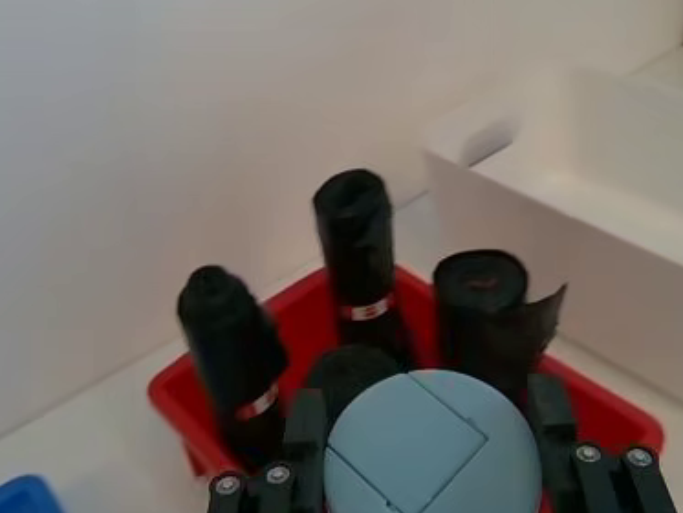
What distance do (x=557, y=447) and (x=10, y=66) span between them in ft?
1.195

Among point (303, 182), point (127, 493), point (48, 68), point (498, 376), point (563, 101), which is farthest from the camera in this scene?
point (563, 101)

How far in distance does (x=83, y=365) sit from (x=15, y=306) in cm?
7.3

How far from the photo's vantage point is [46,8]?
0.401 metres

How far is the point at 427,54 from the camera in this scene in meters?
0.602

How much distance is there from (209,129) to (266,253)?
126mm

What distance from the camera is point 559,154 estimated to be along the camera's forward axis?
65.2 centimetres

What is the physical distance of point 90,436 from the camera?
1.660ft

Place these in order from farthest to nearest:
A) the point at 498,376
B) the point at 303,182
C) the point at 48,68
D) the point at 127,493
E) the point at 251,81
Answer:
the point at 303,182 > the point at 251,81 > the point at 127,493 > the point at 48,68 > the point at 498,376

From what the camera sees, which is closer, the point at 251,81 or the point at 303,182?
the point at 251,81

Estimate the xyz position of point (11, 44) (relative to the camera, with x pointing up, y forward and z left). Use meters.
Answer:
(0.117, 0.399, 0.181)

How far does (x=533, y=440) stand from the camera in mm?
170

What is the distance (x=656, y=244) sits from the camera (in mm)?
581

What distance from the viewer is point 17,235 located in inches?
17.76

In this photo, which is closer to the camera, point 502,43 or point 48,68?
point 48,68

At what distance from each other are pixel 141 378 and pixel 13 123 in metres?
0.208

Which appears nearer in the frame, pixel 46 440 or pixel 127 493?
pixel 127 493

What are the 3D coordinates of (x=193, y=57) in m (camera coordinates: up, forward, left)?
(0.131, 0.470, 0.097)

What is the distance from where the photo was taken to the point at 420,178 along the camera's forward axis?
0.667 metres

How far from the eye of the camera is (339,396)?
28.9 cm

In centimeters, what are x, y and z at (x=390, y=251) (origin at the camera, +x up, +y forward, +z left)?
(0.3, 41.7, -2.9)

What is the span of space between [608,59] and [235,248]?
48.9 centimetres

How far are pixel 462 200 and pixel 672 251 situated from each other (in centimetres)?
19.4
